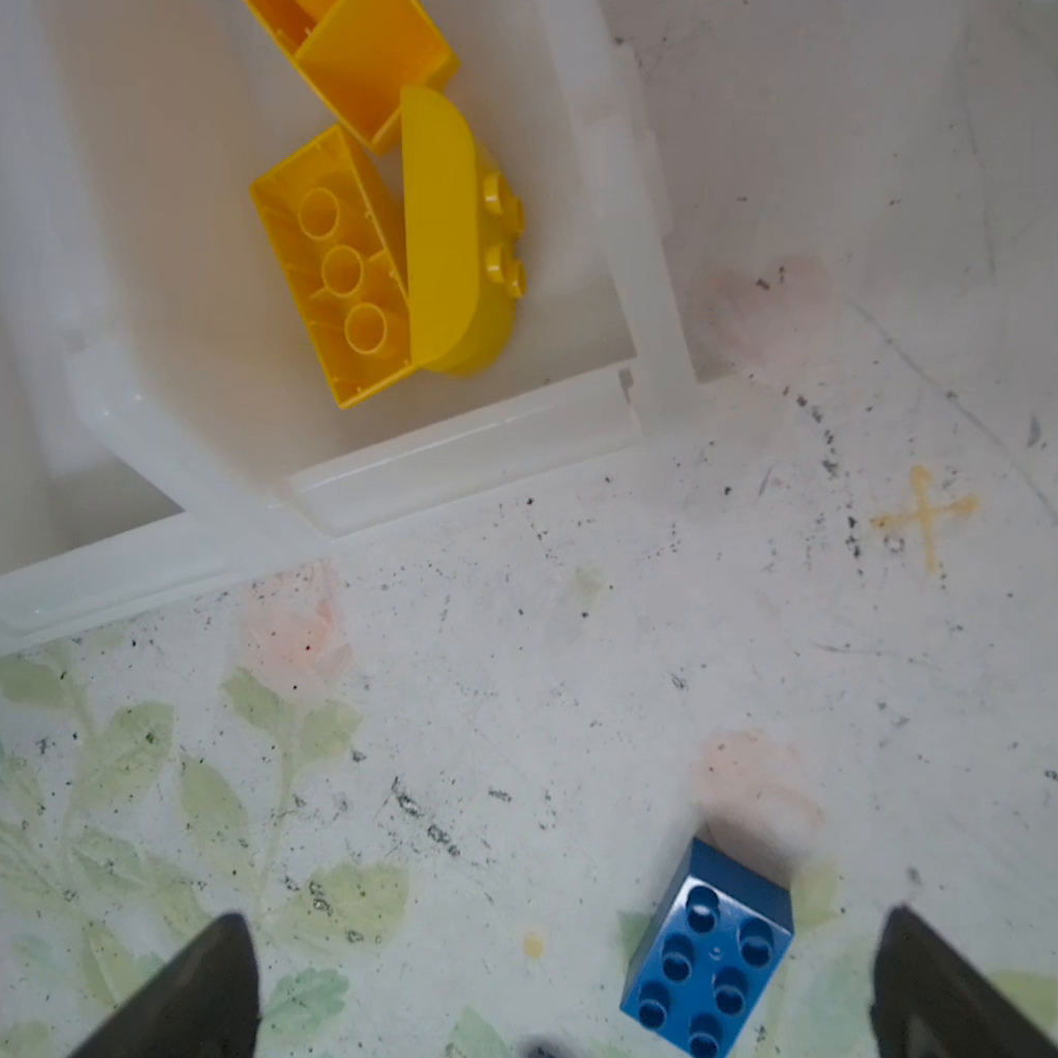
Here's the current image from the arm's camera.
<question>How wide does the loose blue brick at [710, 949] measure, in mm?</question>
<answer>35 millimeters</answer>
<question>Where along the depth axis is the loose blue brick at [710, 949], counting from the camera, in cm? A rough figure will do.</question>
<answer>20 centimeters</answer>
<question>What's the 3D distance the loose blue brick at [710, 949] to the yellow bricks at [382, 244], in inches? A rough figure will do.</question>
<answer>8 inches</answer>
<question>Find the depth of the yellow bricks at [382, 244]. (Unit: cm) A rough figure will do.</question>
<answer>20 centimeters</answer>
